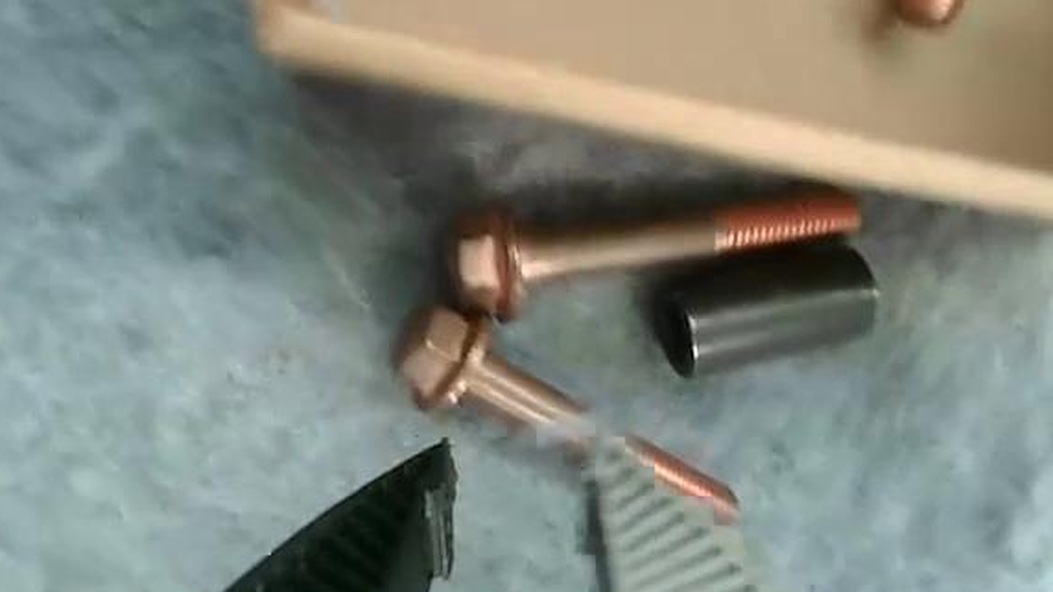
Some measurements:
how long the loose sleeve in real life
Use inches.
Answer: Roughly 1.6 inches at its longest.
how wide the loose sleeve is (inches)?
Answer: My estimate is 0.8 inches.
